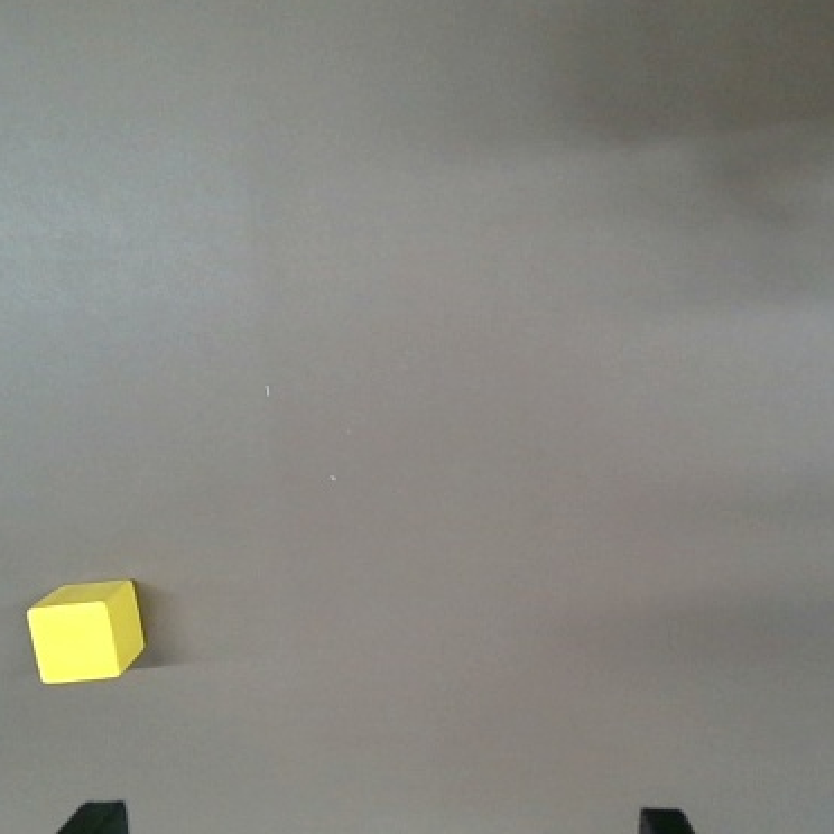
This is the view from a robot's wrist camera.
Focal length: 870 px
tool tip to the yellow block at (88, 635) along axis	0.352 metres
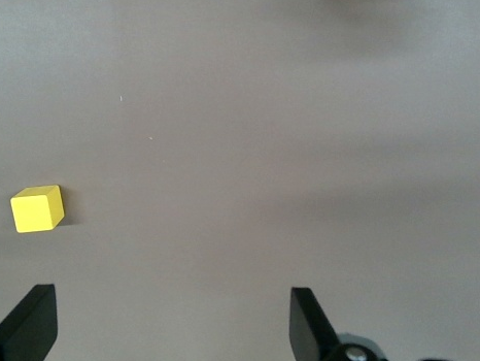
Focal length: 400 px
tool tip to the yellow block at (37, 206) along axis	0.352 metres
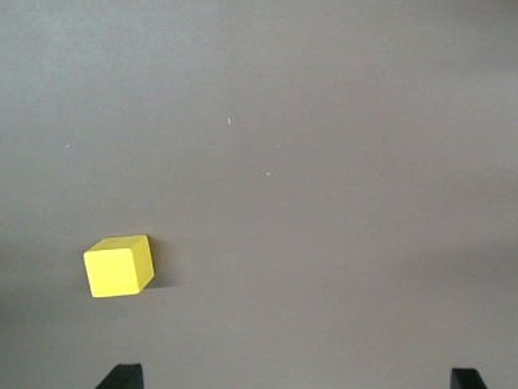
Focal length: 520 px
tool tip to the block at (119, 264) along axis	0.351 metres
